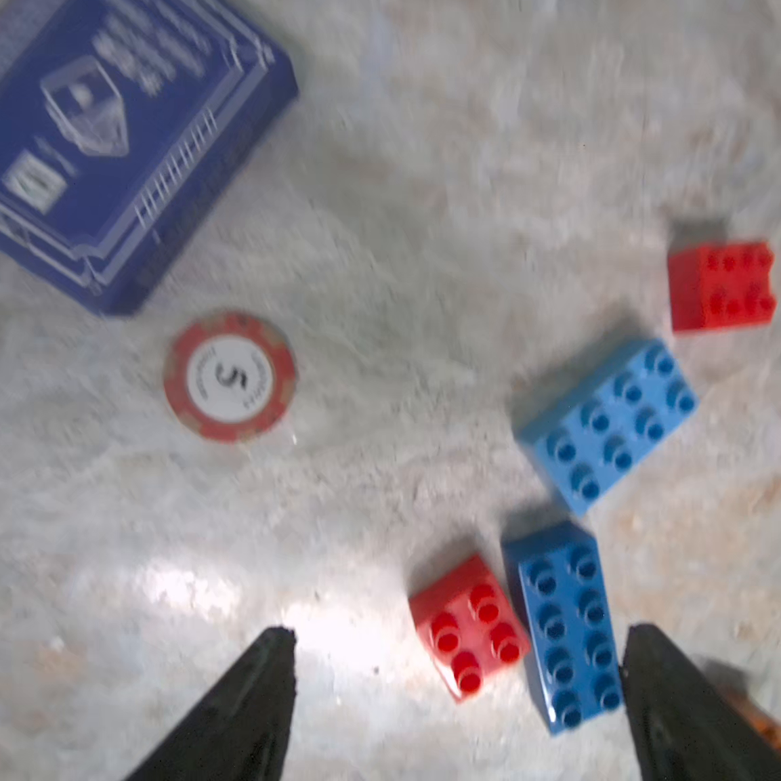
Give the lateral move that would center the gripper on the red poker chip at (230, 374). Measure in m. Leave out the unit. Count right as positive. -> -0.076
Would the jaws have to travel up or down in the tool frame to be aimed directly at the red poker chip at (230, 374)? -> up
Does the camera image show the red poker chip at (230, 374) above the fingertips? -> yes
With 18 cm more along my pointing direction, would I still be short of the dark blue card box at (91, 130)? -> no
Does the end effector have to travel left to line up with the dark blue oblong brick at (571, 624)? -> no
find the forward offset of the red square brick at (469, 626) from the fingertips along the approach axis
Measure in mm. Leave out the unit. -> 42
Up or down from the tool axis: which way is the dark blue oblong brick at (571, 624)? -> down
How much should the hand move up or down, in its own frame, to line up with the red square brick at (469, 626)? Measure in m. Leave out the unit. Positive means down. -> 0.053
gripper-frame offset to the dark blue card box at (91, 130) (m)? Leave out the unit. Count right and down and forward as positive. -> [-0.100, -0.090, 0.078]
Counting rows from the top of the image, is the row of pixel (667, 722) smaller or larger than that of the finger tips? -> larger
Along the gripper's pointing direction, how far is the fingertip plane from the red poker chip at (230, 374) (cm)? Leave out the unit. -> 7.4
